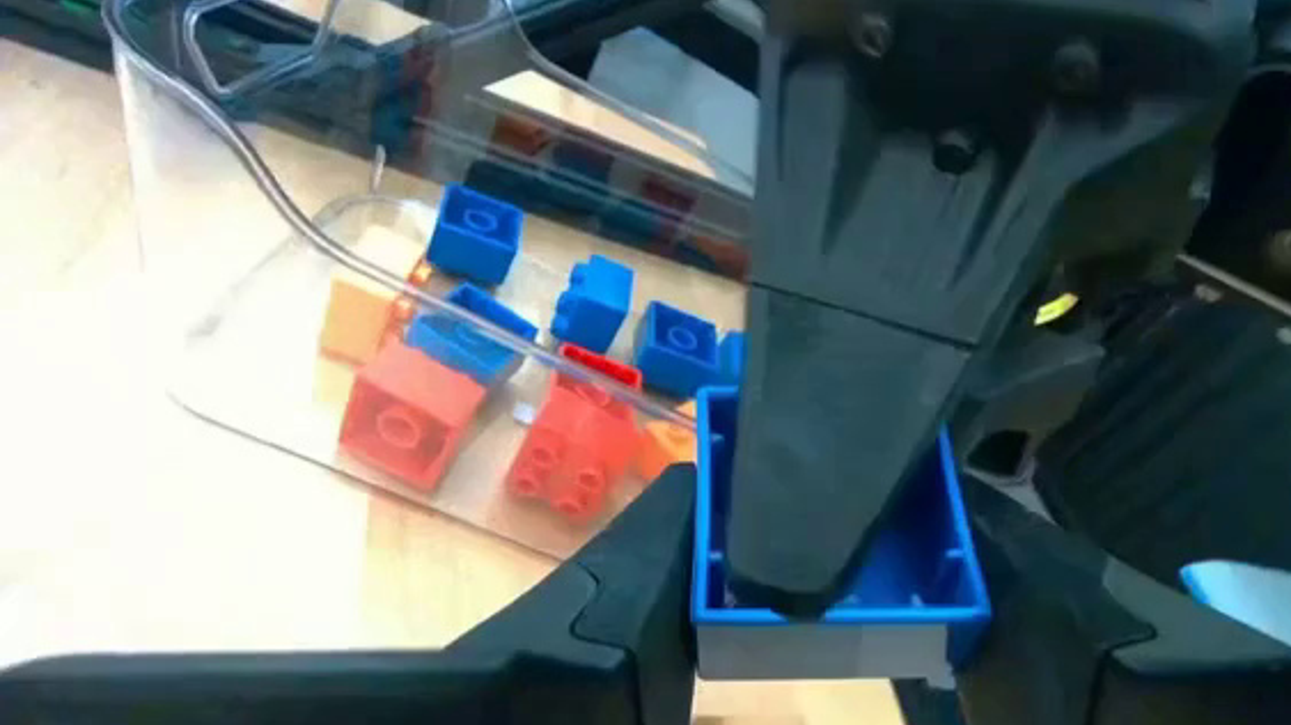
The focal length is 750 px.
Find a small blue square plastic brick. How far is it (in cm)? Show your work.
Pixel: (475, 232)
Edges: (436, 223), (517, 250)
Size in pixels = sqrt((517 - 436)^2 + (250 - 223)^2) = 85 px
Actual size ≈ 3.0 cm
Distance from the camera = focal length * actual size / size in pixels = 750 * 3.0 / 85 = 26.5 cm
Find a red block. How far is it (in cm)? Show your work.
Pixel: (416, 400)
Edges: (379, 466), (434, 360)
Size in pixels = sqrt((434 - 379)^2 + (466 - 360)^2) = 119 px
Actual size ≈ 3.7 cm
Distance from the camera = focal length * actual size / size in pixels = 750 * 3.7 / 119 = 23.3 cm
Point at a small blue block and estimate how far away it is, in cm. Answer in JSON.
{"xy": [441, 336], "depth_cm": 21.7}
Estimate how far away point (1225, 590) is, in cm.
61.4
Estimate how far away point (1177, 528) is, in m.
1.648
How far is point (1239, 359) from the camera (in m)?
1.663
